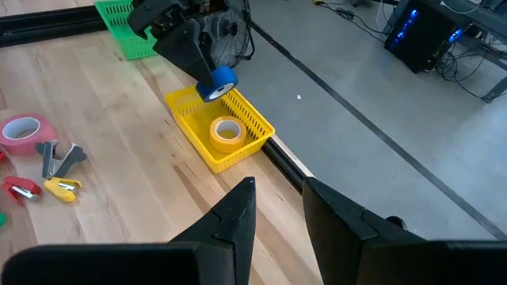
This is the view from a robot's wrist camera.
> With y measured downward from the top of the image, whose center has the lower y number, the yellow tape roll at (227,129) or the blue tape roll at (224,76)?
the blue tape roll
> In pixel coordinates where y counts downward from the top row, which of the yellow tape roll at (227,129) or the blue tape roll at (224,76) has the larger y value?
the yellow tape roll
